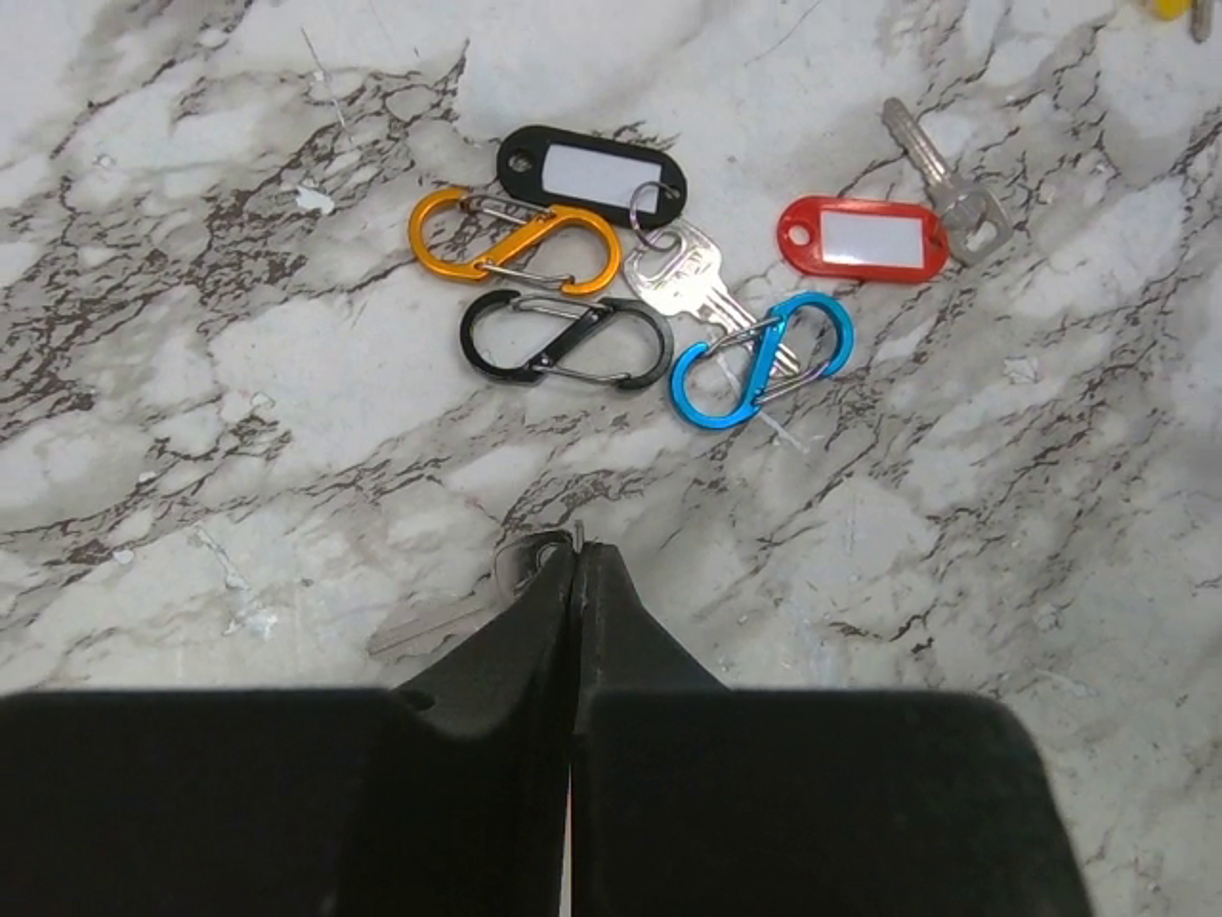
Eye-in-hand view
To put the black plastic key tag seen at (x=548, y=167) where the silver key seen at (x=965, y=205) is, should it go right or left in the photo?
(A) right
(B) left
A
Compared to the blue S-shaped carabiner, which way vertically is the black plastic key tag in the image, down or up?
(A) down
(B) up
B
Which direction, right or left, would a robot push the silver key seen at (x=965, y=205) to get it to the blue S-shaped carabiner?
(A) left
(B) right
A
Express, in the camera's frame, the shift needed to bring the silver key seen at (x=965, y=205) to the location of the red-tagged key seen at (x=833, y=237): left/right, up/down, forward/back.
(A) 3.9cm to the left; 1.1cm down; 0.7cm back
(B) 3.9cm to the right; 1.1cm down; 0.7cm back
A
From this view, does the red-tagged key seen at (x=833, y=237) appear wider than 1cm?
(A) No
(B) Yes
B
